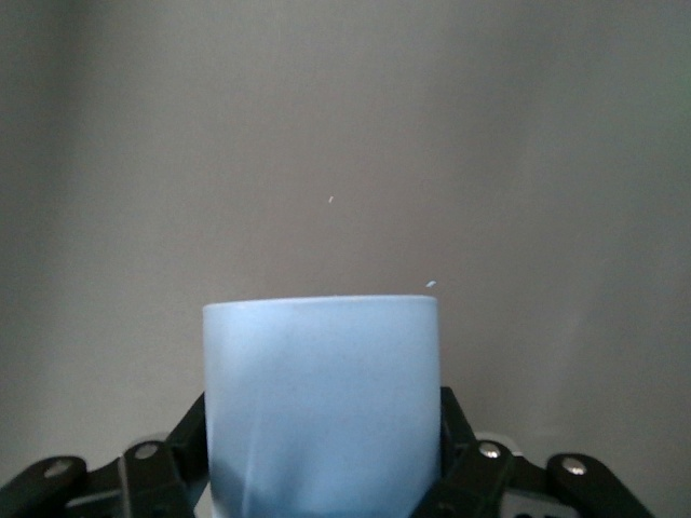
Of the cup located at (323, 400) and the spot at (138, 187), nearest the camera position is the cup located at (323, 400).
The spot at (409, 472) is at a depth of 11 cm.
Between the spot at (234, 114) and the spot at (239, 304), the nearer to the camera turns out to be the spot at (239, 304).
